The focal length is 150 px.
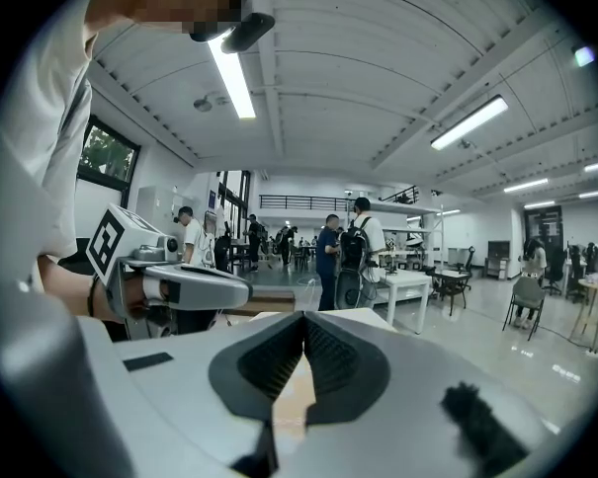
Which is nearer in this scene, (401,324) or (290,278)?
(401,324)

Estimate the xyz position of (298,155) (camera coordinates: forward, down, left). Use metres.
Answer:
(2.706, -1.651, 0.032)

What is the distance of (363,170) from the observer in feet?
9.199

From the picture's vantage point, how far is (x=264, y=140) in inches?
91.29

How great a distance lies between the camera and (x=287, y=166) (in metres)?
2.744

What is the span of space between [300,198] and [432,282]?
424.2 cm

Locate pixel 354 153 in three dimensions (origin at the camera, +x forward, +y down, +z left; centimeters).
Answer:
(258.2, -170.0, -108.1)

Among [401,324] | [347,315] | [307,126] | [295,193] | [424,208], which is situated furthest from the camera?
[295,193]

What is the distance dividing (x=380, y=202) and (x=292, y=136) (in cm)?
187.7

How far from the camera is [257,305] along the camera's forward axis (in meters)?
2.396

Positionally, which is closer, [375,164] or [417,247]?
[417,247]

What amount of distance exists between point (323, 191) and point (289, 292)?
331.6 centimetres

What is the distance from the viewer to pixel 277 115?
5.072ft

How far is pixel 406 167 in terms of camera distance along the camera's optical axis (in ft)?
8.946

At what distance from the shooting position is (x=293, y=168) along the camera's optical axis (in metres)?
2.831

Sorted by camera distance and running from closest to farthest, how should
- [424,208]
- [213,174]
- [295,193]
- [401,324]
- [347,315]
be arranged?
[347,315]
[401,324]
[424,208]
[213,174]
[295,193]

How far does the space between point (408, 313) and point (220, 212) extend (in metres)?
4.256

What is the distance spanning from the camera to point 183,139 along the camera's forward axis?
200.4 cm

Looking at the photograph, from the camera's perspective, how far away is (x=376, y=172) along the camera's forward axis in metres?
2.831

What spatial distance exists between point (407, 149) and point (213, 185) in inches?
178.17

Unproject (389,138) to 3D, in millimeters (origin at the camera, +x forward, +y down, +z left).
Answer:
(1966, -1706, -1517)

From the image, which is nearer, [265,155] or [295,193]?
[265,155]

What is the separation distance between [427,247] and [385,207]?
1.391 meters
